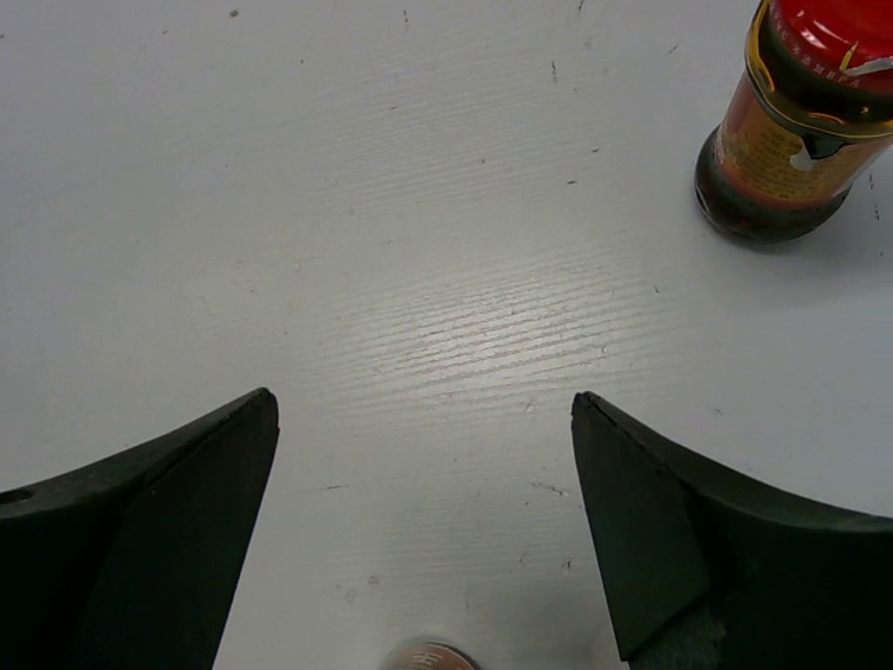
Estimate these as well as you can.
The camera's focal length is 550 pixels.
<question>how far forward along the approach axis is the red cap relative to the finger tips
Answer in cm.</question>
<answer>7.4</answer>
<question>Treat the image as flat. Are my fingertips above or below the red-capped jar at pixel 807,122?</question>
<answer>below</answer>
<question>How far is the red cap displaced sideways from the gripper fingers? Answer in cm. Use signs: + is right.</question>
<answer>+11.1</answer>
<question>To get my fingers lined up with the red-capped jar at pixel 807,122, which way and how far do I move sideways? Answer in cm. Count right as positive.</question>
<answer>+11.9</answer>
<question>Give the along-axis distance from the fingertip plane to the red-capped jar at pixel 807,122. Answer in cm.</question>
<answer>8.1</answer>
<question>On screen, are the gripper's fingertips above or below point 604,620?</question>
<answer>above</answer>
